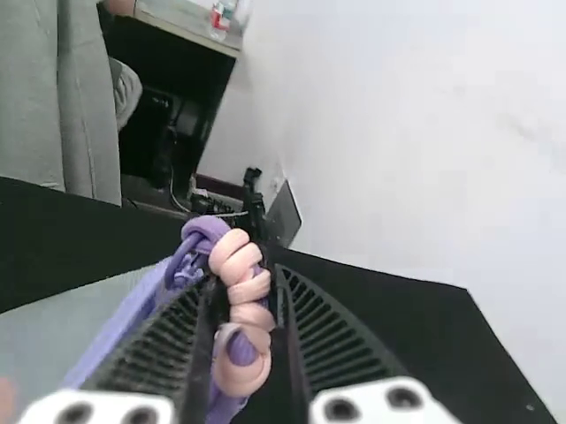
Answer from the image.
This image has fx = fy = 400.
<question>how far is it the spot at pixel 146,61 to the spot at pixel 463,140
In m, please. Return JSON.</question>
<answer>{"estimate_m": 1.154}</answer>
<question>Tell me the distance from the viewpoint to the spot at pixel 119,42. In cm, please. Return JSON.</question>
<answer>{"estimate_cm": 130.7}</answer>
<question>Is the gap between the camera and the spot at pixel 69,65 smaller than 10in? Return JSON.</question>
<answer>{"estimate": false}</answer>
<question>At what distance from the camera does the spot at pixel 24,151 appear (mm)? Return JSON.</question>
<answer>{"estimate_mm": 534}</answer>
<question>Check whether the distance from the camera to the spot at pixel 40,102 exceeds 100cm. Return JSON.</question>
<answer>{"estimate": false}</answer>
